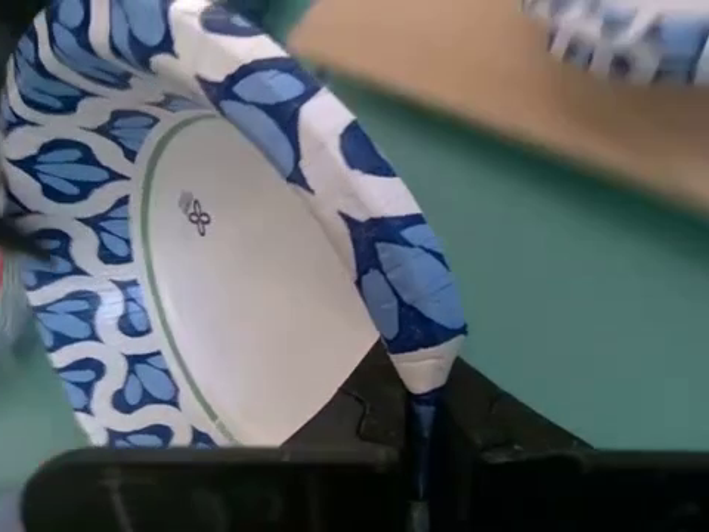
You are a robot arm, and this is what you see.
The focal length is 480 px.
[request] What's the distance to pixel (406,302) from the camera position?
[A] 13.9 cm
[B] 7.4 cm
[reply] B
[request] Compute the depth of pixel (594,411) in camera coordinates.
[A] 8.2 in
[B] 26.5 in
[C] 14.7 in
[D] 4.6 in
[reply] A
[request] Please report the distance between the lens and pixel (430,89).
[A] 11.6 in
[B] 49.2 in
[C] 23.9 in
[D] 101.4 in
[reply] A
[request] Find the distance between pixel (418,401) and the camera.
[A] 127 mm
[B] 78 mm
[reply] B
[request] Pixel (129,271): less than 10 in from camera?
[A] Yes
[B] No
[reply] A
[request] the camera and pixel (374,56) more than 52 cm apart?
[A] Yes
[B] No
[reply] B
